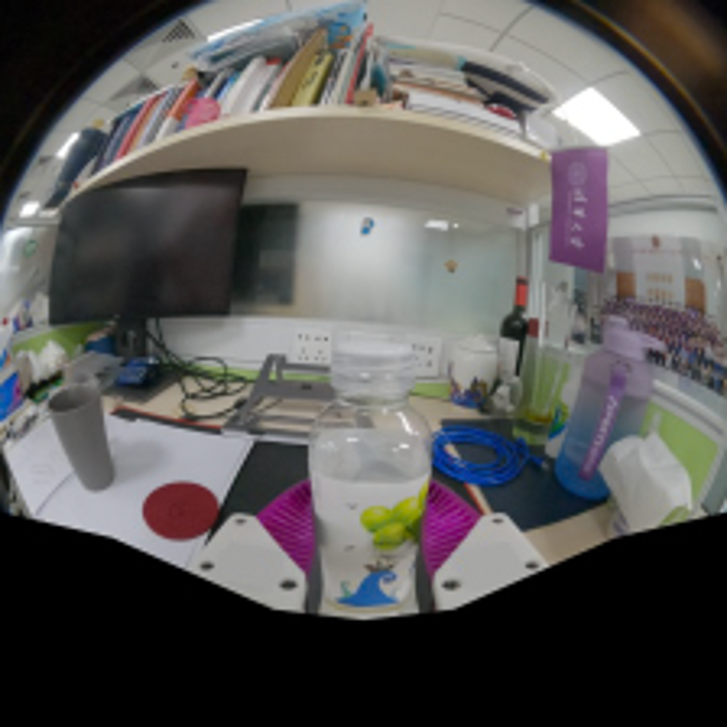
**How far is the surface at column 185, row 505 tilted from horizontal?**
1 degree

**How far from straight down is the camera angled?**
76 degrees

